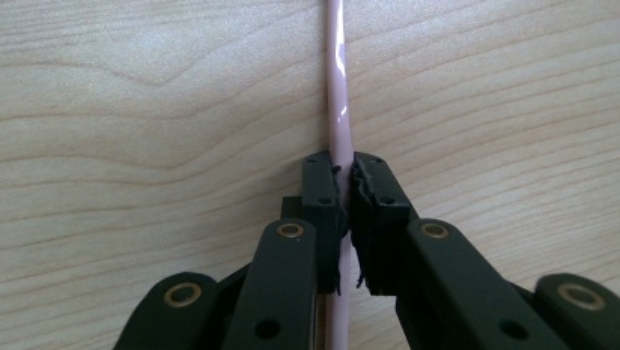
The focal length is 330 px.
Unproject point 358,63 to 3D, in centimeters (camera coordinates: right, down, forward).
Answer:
(1.5, -3.5, 10.2)

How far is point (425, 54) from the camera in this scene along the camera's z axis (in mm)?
104

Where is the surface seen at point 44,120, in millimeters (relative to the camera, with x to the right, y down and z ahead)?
(-76, -15, 92)

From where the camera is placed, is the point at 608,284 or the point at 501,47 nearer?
the point at 501,47

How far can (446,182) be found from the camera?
0.114 m

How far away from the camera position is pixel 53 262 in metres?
0.100

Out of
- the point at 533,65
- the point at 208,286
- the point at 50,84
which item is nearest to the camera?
the point at 208,286

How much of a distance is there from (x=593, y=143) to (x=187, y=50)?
5.70 inches

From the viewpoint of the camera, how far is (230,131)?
100 millimetres

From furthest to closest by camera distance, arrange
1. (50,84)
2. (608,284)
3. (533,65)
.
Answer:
(608,284)
(533,65)
(50,84)

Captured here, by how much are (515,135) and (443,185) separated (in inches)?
1.23

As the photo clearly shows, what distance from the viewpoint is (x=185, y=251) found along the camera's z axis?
0.106 meters

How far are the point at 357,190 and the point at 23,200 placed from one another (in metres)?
0.098

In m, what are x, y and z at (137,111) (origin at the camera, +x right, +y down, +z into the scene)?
(-0.050, -0.018, 0.095)

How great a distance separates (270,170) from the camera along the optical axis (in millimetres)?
104

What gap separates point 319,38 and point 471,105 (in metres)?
0.056

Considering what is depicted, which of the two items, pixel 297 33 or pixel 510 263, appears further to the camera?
pixel 510 263

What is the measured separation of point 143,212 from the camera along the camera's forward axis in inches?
3.98

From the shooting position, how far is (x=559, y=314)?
5.4 centimetres

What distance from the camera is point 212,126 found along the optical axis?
9.9 cm

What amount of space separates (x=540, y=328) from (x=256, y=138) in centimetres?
8.1

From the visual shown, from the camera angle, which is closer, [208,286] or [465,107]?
[208,286]

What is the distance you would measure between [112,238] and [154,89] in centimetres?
4.8
